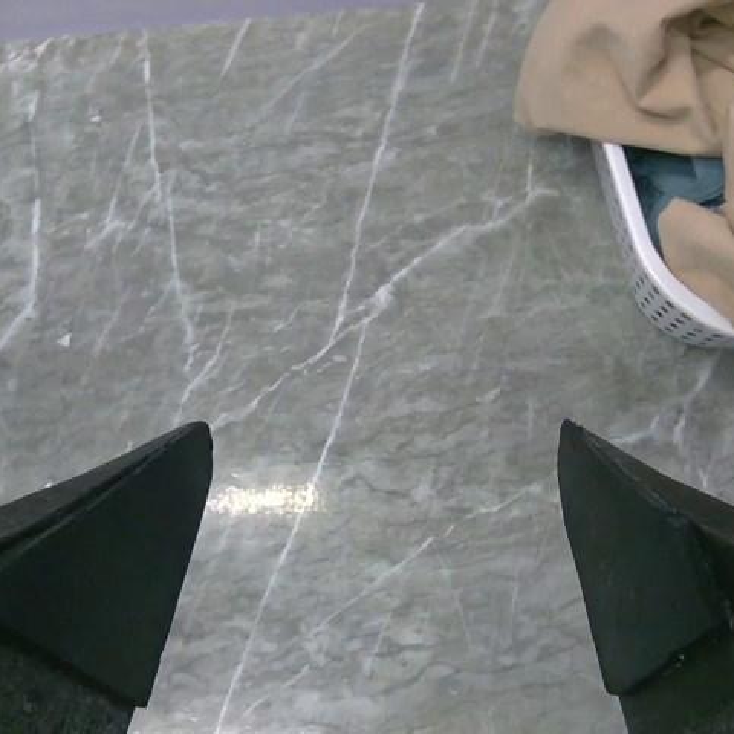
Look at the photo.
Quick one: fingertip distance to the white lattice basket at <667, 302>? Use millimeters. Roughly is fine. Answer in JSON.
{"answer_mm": 261}
